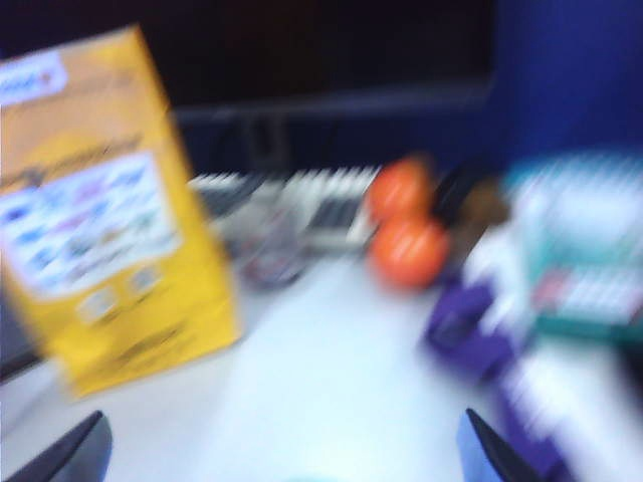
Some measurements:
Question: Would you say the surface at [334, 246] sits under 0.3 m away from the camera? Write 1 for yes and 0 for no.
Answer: 0

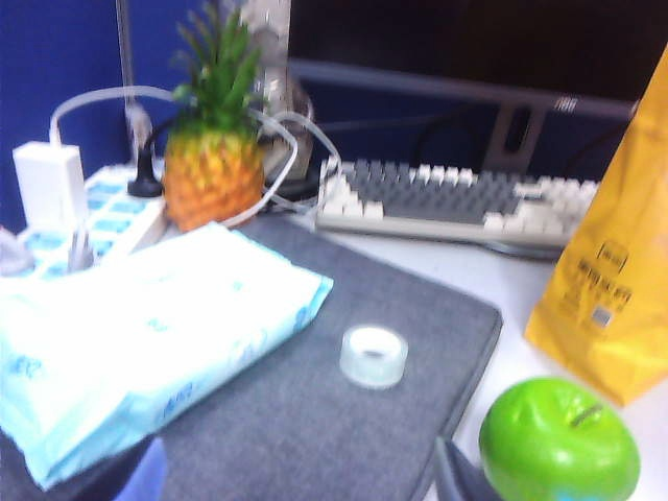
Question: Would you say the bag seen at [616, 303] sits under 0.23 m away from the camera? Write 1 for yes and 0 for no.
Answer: 0

